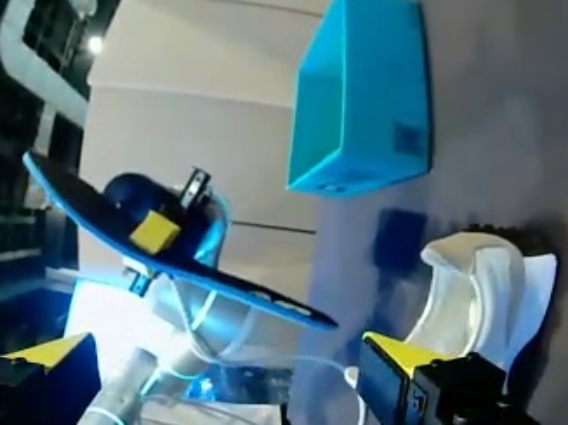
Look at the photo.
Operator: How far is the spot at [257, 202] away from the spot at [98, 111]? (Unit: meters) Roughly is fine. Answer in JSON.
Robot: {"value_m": 1.0}
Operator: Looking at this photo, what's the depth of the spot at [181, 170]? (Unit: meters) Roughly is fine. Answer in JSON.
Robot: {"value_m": 1.9}
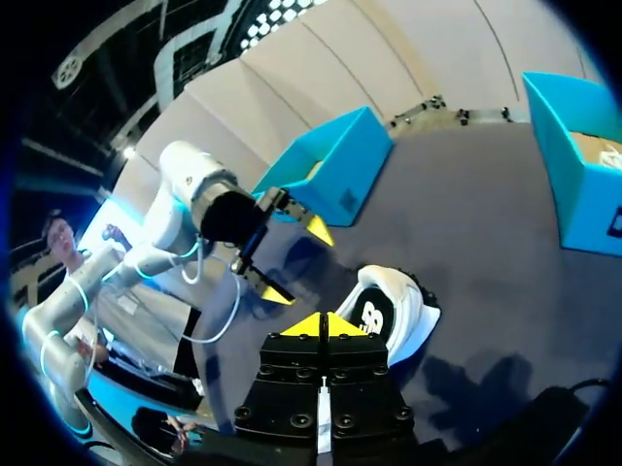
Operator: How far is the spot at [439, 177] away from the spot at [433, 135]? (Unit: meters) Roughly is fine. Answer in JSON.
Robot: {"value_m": 0.2}
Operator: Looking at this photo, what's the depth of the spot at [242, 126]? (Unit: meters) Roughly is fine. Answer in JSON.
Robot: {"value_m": 1.5}
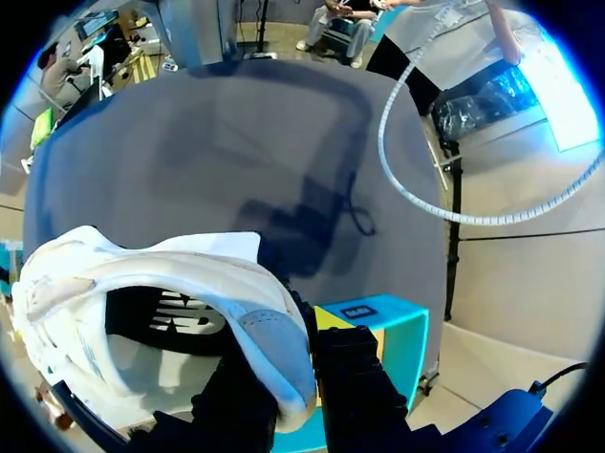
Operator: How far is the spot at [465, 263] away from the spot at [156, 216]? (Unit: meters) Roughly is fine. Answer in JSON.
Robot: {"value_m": 1.9}
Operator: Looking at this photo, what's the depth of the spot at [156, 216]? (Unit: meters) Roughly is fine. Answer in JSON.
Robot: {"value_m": 0.3}
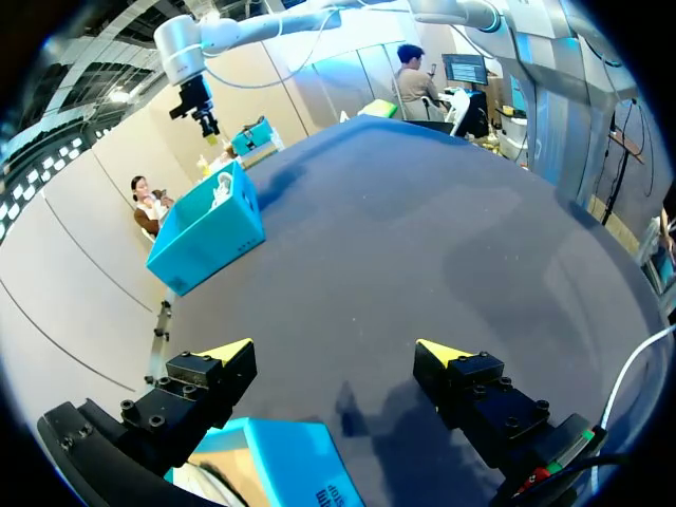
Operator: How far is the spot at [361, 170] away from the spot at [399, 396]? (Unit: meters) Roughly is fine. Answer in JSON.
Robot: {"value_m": 0.5}
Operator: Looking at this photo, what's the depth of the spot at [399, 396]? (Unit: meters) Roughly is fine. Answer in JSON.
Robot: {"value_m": 0.2}
